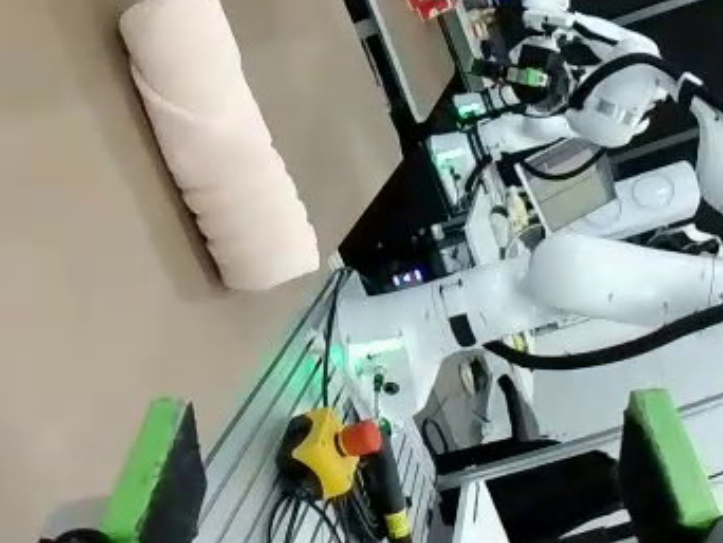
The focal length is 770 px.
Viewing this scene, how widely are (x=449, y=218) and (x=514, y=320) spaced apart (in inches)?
42.18

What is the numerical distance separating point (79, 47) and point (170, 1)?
0.068 m

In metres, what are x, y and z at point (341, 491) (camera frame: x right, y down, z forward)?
(-0.024, 0.244, 0.826)

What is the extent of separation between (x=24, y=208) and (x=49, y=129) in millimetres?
59

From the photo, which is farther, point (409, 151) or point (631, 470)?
point (409, 151)

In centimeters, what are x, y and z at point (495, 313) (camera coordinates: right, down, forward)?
(18.1, 5.9, 103.0)

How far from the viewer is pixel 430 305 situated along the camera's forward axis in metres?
1.061

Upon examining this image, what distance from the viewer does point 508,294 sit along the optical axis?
1.024 m

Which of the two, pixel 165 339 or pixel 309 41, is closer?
pixel 165 339

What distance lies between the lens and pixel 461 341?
1047 millimetres

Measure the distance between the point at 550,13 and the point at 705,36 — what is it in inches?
82.05

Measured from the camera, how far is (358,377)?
1063mm

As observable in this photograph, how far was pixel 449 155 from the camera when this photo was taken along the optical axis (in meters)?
2.145

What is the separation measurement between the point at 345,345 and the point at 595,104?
1.746 ft

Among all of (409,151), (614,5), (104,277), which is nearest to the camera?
(104,277)

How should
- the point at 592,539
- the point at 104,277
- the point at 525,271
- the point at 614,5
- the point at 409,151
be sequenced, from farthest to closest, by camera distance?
the point at 614,5, the point at 409,151, the point at 525,271, the point at 592,539, the point at 104,277

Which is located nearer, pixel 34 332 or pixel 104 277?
pixel 34 332

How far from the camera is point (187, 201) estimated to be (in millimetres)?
508

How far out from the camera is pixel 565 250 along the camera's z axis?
954mm

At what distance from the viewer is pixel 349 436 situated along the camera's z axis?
833mm

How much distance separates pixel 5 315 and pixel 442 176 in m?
1.803

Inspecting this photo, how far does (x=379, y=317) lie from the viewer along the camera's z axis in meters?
1.082

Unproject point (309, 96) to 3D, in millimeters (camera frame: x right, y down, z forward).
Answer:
(-59, -195, 838)
